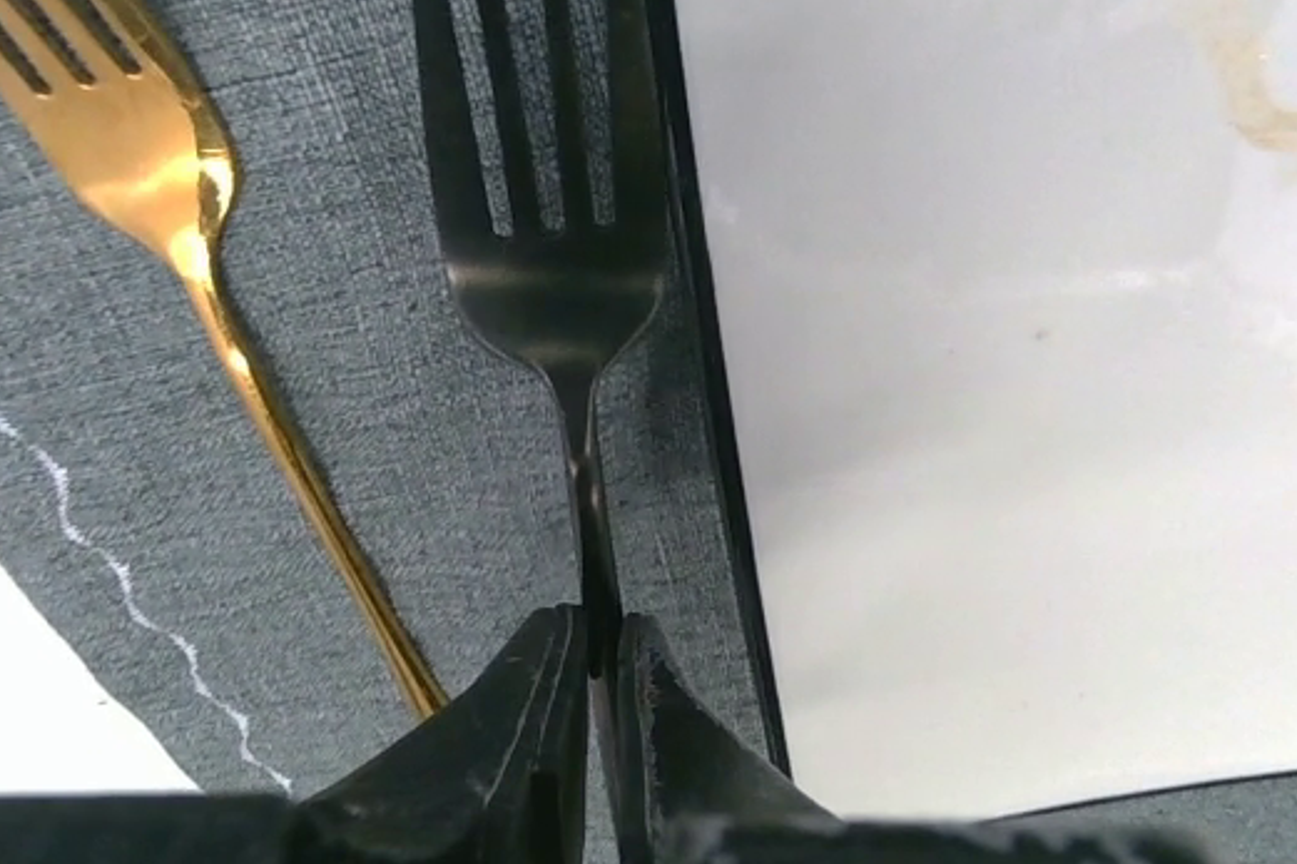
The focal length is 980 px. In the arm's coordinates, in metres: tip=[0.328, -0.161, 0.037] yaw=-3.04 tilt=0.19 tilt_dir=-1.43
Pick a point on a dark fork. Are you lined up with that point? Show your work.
Dark fork: at (556, 297)
Where the gripper would land: (611, 532)
Gap right in the image ≈ -0.004 m
Gap up in the image ≈ 0.055 m
Image right, in the arm's axes = (cos(yaw), sin(yaw)) = (cos(-3.04), sin(-3.04)) = (-0.995, -0.101)
Image up, in the arm's axes = (-sin(yaw), cos(yaw)) = (0.101, -0.995)
Move = gap right × image right + gap up × image up = -0.004 × (-0.995, -0.101) + 0.055 × (0.101, -0.995) = (0.010, -0.054) m
Target = tip + move = (0.328, -0.161) + (0.010, -0.054) = (0.338, -0.215) m
Length of the move = √(0.010² + (-0.054)²) = 0.055 m
Lined up (within 0.02 m)? 0.055 ≥ 0.02, so no
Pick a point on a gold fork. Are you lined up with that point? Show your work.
Gold fork: at (130, 125)
Where the gripper would land: (611, 532)
Gap right in the image ≈ -0.058 m
Gap up in the image ≈ 0.069 m
Image right, in the arm's axes = (cos(yaw), sin(yaw)) = (cos(-3.04), sin(-3.04)) = (-0.995, -0.101)
Image up, in the arm's axes = (-sin(yaw), cos(yaw)) = (0.101, -0.995)
Move = gap right × image right + gap up × image up = -0.058 × (-0.995, -0.101) + 0.069 × (0.101, -0.995) = (0.065, -0.063) m
Target = tip + move = (0.328, -0.161) + (0.065, -0.063) = (0.393, -0.224) m
Length of the move = √(0.065² + (-0.063)²) = 0.091 m
Lined up (within 0.02 m)? 0.091 ≥ 0.02, so no
